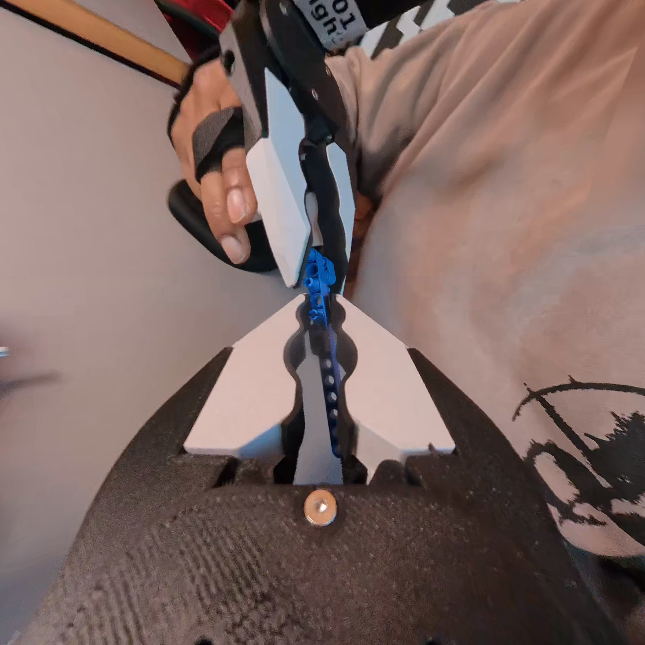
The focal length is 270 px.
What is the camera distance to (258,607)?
3.9 cm

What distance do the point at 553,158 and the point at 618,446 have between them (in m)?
0.195

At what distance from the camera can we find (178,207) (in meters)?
0.243

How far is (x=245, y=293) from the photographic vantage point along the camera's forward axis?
0.238m

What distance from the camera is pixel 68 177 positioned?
8.41 inches

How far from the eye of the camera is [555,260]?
0.592 ft

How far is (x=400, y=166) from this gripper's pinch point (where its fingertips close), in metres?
0.225

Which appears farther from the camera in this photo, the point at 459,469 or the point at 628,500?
the point at 628,500

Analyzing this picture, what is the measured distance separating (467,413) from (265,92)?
6.03 inches

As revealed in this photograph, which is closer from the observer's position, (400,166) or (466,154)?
(466,154)

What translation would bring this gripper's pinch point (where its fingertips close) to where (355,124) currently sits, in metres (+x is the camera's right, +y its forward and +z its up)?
(0.038, 0.158, 0.213)

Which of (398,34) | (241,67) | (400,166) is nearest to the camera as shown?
(241,67)

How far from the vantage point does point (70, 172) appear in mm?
218

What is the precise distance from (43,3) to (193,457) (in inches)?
22.27

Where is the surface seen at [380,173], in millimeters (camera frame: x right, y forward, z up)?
(70, 329, 181)

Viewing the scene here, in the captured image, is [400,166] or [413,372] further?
[400,166]

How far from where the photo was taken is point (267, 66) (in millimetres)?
129

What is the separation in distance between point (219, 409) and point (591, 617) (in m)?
0.079

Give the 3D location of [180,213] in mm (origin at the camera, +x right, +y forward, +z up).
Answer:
(-128, 243, 98)

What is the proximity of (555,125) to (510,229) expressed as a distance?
0.268 ft

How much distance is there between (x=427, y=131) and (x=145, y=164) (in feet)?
0.932

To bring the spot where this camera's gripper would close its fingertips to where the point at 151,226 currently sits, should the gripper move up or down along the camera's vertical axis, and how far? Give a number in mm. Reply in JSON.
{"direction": "up", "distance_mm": 66}

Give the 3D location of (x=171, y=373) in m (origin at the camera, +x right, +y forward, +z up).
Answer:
(-0.092, 0.165, -0.031)

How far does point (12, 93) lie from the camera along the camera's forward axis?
0.237 metres

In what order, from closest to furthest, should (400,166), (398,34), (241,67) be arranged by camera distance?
(241,67), (400,166), (398,34)

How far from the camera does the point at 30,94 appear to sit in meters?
0.248

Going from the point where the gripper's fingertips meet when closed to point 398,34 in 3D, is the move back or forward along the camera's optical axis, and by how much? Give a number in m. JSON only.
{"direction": "forward", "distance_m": 0.332}
